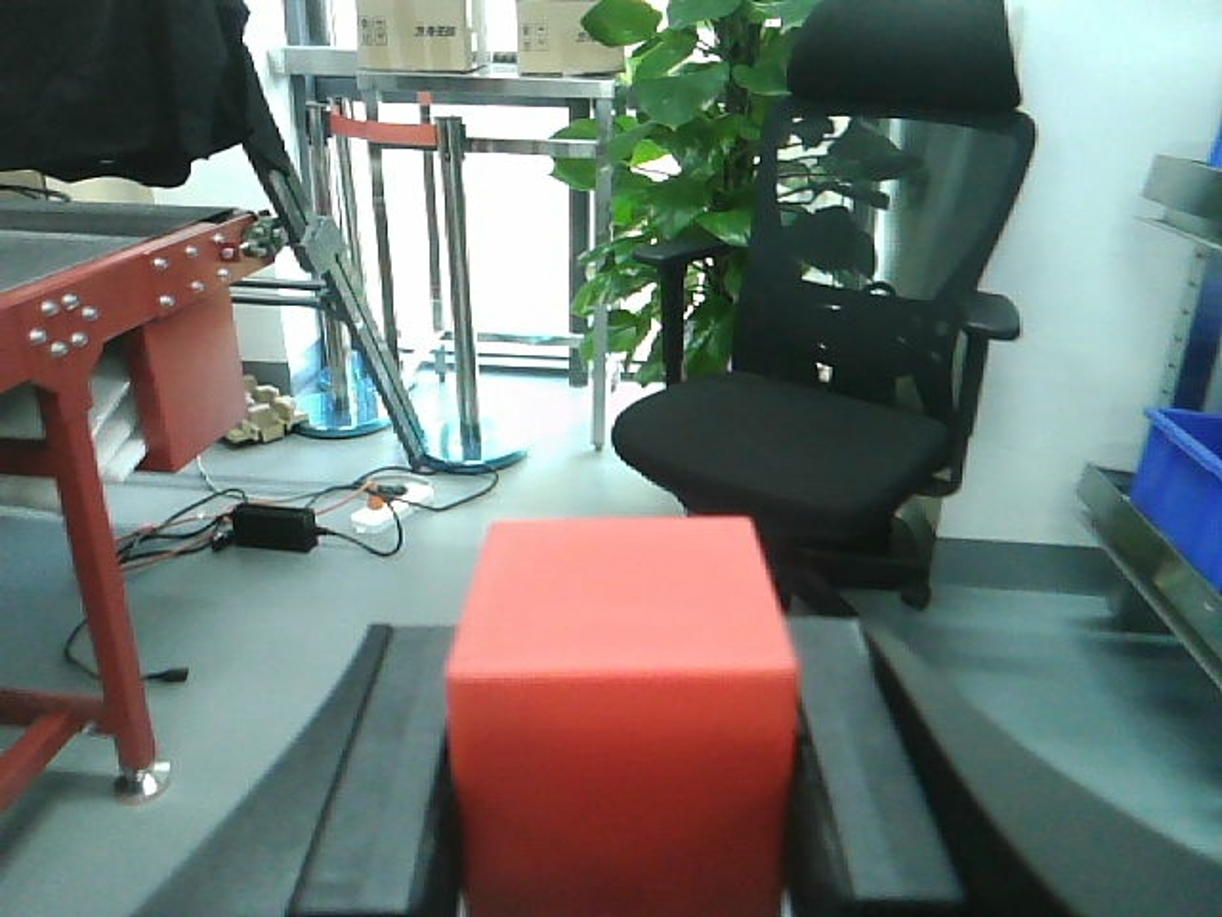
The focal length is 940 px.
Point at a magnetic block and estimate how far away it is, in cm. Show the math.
Position in the image: (621, 677)
Opposite edges: (451, 717), (795, 717)
Apparent size = 795 − 451 = 344 px
Physical size ≈ 3.0 cm
Distance from the camera = focal length × physical size ÷ apparent size = 940 × 3.0 ÷ 344 = 8.2 cm
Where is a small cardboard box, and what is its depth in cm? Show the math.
Position in the image: (401, 33)
Opposite edges: (358, 36), (470, 36)
Apparent size = 470 − 358 = 112 px
Physical size ≈ 27.1 cm
Distance from the camera = focal length × physical size ÷ apparent size = 940 × 27.1 ÷ 112 = 227.4 cm
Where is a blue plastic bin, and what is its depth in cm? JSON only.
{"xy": [1177, 488], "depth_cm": 144.9}
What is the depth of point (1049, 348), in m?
1.76
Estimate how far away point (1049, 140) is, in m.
1.64
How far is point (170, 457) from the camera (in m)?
1.41
